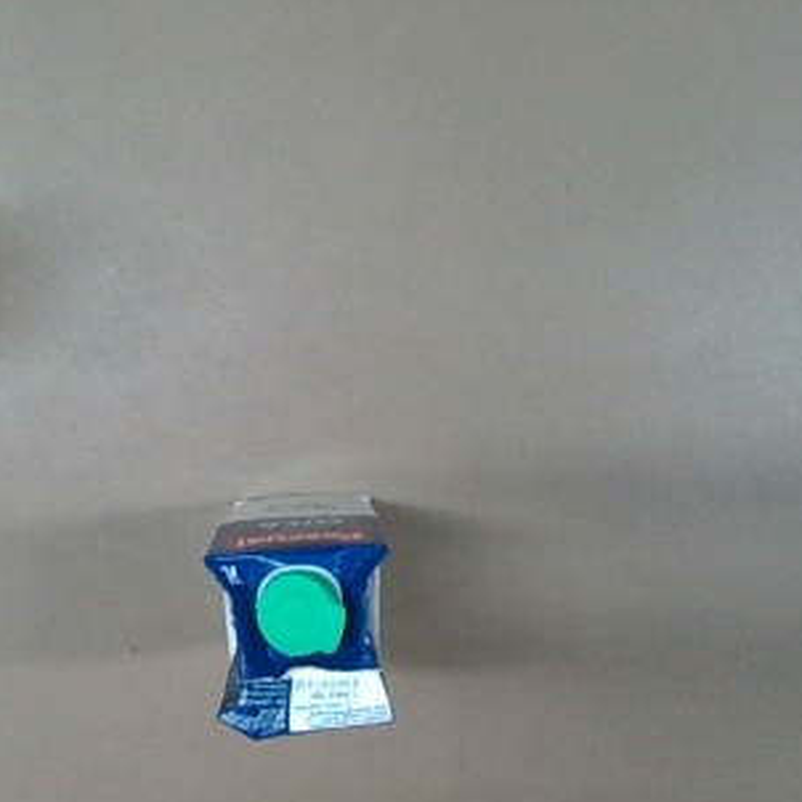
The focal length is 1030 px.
Before I do anything, I need to know how wide the green cap at <298, 609> is. Use mm. Number only.

32

distance from camera to the green cap at <298, 609>? Use mm. Number only.

384

